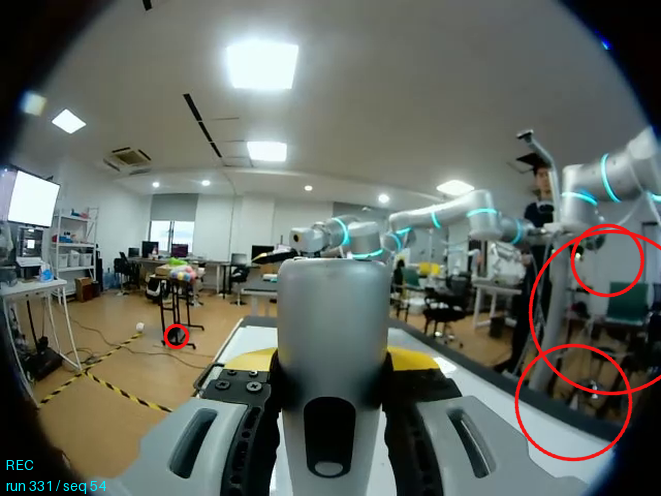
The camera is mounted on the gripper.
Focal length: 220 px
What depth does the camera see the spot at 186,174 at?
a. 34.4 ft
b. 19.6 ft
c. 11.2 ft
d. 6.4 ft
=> c
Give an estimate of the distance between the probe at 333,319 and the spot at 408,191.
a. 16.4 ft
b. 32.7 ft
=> a
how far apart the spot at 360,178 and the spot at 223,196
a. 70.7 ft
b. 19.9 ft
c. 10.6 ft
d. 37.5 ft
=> c
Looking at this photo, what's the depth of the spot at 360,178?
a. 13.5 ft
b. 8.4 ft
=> a
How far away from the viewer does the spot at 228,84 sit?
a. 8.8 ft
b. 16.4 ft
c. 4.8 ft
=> c
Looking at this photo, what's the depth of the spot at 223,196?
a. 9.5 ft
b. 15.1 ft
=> b
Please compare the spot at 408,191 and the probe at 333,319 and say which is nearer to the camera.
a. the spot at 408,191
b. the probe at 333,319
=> b
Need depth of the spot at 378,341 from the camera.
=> 0.3 ft.
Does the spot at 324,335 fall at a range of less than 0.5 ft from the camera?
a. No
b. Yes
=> b
